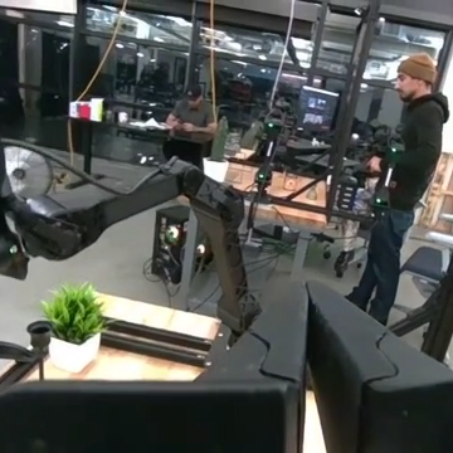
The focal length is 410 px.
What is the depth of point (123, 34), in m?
4.14
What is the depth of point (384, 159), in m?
2.22
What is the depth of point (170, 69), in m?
4.15
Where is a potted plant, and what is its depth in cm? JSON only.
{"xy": [72, 310], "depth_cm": 71.7}
